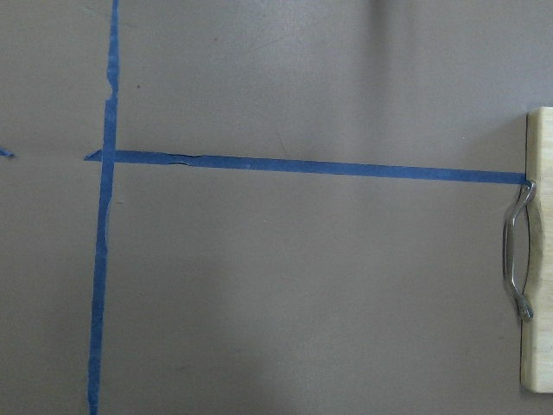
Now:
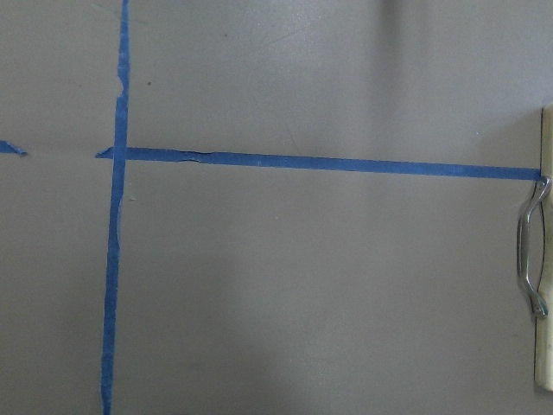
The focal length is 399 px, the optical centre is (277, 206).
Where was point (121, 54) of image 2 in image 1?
[110, 58]
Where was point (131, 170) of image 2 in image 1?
[120, 173]
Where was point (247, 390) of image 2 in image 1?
[235, 393]
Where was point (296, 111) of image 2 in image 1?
[285, 115]
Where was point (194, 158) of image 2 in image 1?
[183, 161]
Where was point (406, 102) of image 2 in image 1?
[394, 107]
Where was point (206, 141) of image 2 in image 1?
[196, 144]
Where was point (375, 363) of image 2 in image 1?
[363, 366]
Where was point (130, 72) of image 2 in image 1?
[119, 75]
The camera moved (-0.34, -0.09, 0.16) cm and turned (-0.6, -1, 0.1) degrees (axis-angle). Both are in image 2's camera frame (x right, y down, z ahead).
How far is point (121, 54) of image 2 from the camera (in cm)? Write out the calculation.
In image 1: (110, 58)
Lens distortion: small
With the camera's turn undone = (110, 58) rotated by (0.6, 1, -0.1) degrees = (117, 55)
Disparity in x = 117 - 121 = -4 px, too small to triangulate
Depth by eye ~ 32.3 cm
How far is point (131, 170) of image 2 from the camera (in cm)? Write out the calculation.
In image 1: (120, 173)
Lens distortion: small
With the camera's turn undone = (120, 173) rotated by (0.6, 1, -0.1) degrees = (128, 169)
Disparity in x = 128 - 131 = -3 px, too small to triangulate
Depth by eye ~ 32.4 cm
